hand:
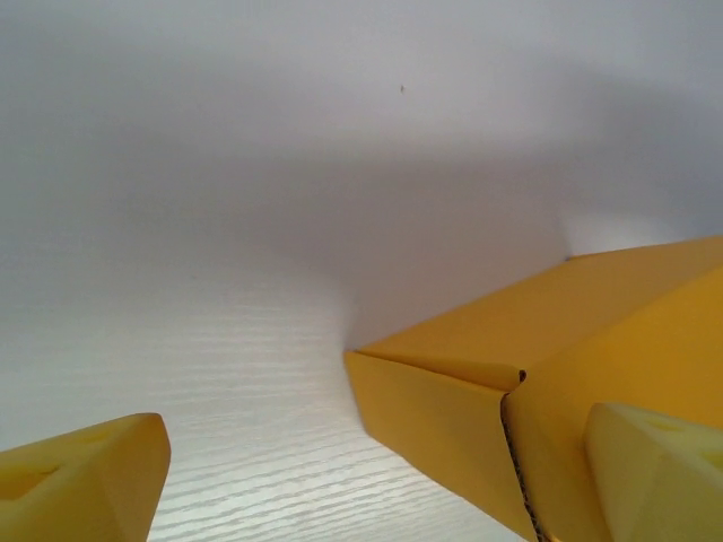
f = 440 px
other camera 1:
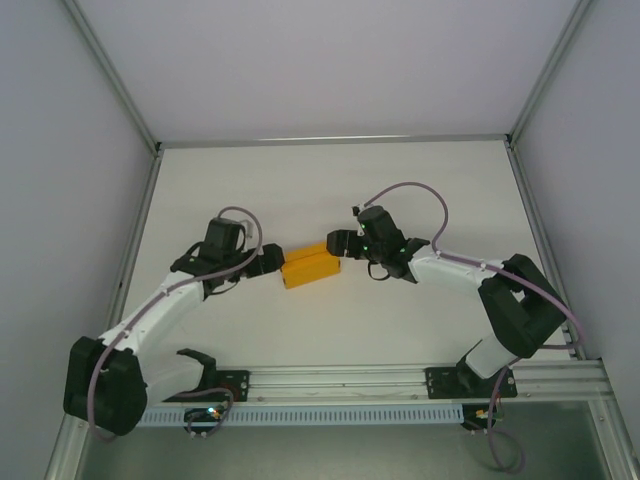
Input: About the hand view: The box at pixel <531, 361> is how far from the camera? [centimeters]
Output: About 10.0 centimeters.
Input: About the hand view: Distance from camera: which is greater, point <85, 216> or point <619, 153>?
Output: Probably point <619, 153>.
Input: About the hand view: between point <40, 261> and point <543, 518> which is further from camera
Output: It would be point <40, 261>.
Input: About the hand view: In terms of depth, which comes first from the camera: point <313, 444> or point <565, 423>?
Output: Point <565, 423>.
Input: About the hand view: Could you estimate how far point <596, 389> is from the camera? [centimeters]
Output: Maybe 10.3 centimeters.
